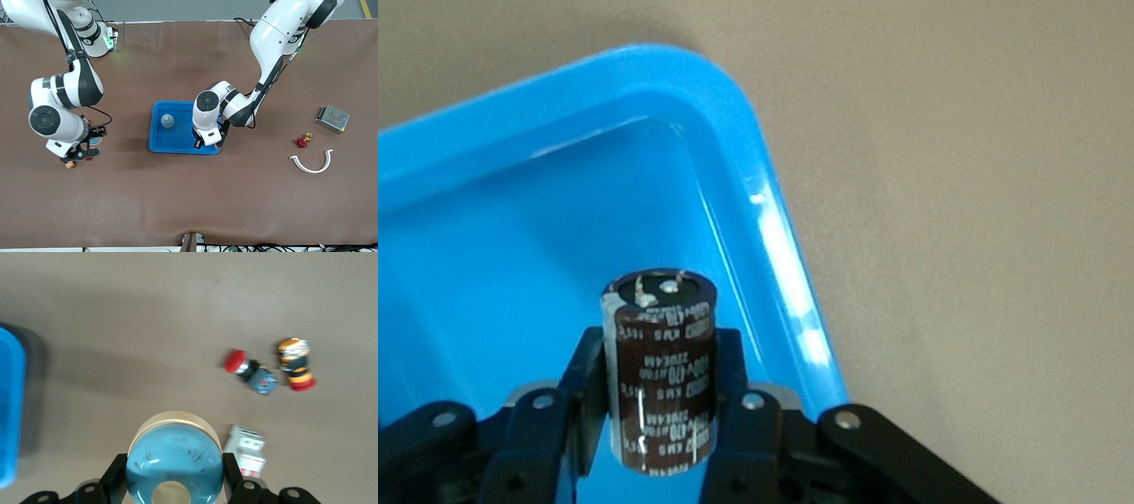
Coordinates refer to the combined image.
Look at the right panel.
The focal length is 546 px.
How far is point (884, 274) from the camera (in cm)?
21.7
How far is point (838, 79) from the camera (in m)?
0.204
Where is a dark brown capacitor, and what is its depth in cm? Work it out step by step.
Pixel: (657, 369)
Edge pixels: (659, 269), (659, 476)
Size in the image = 476 − 269 = 207 px
Actual size ≈ 5.2 cm
Depth = focal length × actual size / size in the image = 546 × 5.2 / 207 = 13.7 cm
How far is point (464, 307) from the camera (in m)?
0.205
